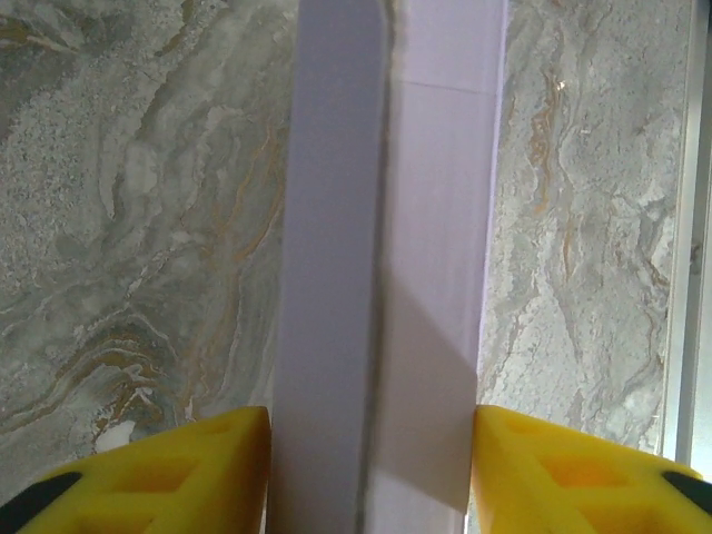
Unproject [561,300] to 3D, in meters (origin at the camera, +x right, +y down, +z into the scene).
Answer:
(0.109, 0.018, 0.238)

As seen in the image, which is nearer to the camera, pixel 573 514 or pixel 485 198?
pixel 573 514

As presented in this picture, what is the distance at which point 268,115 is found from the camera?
8.49 inches

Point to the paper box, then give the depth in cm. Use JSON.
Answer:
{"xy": [389, 278], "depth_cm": 7.7}

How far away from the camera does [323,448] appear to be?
0.08 meters

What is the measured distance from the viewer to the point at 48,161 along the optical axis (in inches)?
8.00

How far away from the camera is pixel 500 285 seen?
9.17 inches

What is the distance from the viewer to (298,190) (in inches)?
3.14

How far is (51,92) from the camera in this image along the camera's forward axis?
0.664ft

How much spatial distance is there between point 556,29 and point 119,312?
0.884 feet

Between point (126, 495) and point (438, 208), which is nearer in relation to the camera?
point (126, 495)

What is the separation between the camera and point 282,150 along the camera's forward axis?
21.7 cm

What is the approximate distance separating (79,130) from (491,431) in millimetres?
222

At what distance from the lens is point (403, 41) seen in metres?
0.08

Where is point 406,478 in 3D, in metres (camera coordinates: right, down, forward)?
(0.008, 0.039, 0.080)

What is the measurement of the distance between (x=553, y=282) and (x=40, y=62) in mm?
277

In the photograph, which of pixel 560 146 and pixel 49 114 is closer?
pixel 49 114
